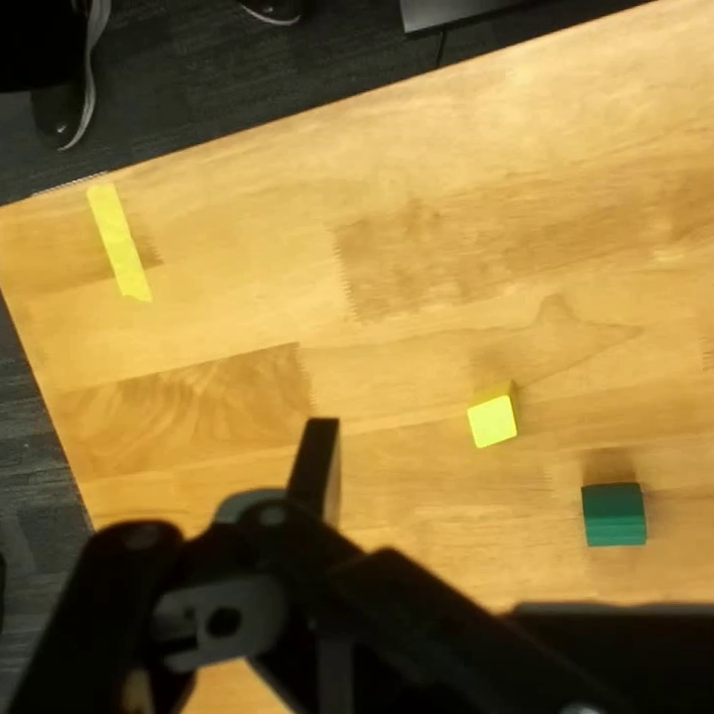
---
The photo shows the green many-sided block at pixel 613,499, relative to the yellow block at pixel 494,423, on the right.
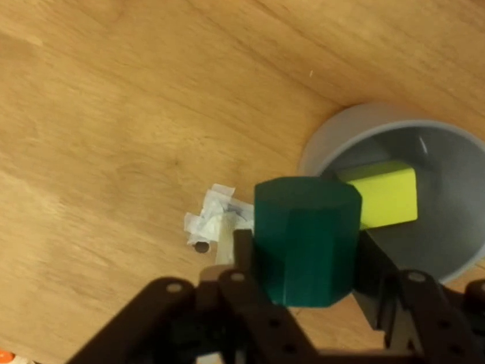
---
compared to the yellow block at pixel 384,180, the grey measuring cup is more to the right in this shot.
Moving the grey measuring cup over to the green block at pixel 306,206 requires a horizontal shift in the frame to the left.
